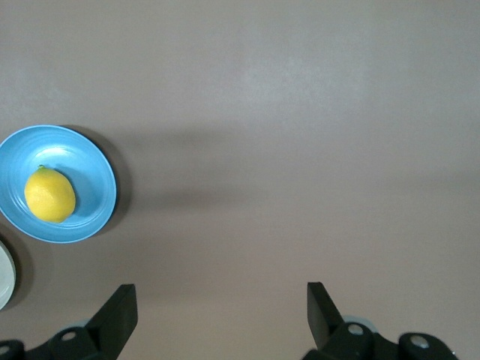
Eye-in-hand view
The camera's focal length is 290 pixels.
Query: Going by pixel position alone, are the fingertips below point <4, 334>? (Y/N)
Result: N.
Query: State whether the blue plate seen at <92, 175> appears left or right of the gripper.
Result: I'm going with left.
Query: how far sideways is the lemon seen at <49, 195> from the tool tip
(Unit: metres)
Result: For the lemon seen at <49, 195>: 0.274 m left.
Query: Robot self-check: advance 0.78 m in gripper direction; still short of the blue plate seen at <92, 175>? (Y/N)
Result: N
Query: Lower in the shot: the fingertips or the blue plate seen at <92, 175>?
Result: The fingertips are lower in the shot.
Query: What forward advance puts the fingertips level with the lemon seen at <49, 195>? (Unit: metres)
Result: 0.273 m ahead.
